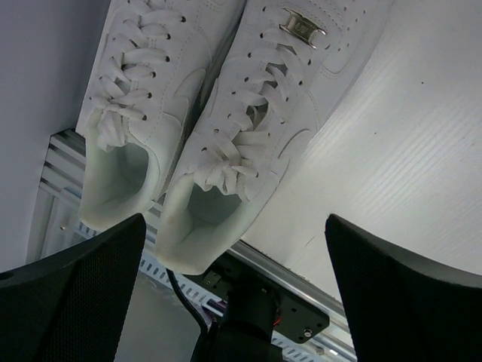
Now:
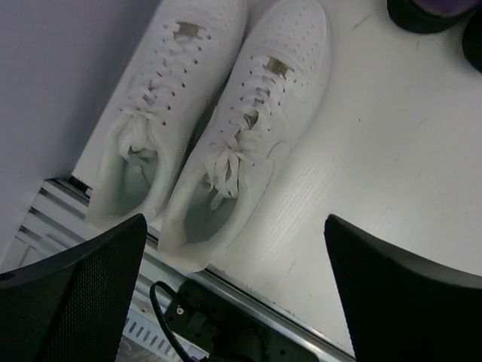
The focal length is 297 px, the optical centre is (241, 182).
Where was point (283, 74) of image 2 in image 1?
[309, 38]
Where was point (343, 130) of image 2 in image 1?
[395, 95]
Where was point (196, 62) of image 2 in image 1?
[183, 19]
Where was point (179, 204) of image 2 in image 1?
[176, 201]
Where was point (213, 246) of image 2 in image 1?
[215, 247]
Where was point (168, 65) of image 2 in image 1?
[144, 29]
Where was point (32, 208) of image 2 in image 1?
[46, 162]
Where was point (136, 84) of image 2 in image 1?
[107, 57]
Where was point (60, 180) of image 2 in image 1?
[68, 132]
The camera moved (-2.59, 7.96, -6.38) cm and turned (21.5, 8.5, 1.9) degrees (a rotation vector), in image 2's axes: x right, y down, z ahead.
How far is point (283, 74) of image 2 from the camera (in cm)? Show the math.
In image 1: (309, 38)
Lens distortion: small
With the camera's turn undone = (309, 38) rotated by (-21.5, -8.5, -1.9) degrees = (257, 160)
Shift in y = 160 − 74 = 86 px
Pixels from centre = 160 − 182 = -22 px
Depth = (focal length × move down − pixels from centre × move ahead) ÷ shift = (297 × 7.96 − (-22) × (-6.38)) ÷ 86 = (2364.12 − 140.36) ÷ 86 = 2223.76 ÷ 86 = 25.9 cm
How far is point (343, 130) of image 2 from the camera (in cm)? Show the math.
In image 1: (395, 95)
Lens distortion: small
With the camera's turn undone = (395, 95) rotated by (-21.5, -8.5, -1.9) degrees = (337, 207)
Shift in y = 207 − 130 = 77 px
Pixels from centre = 207 − 182 = 25 px
Depth = (focal length × move down − pixels from centre × move ahead) ÷ shift = (297 × 7.96 − 25 × (-6.38)) ÷ 77 = (2364.12 − (-159.5)) ÷ 77 = 2523.62 ÷ 77 = 32.8 cm
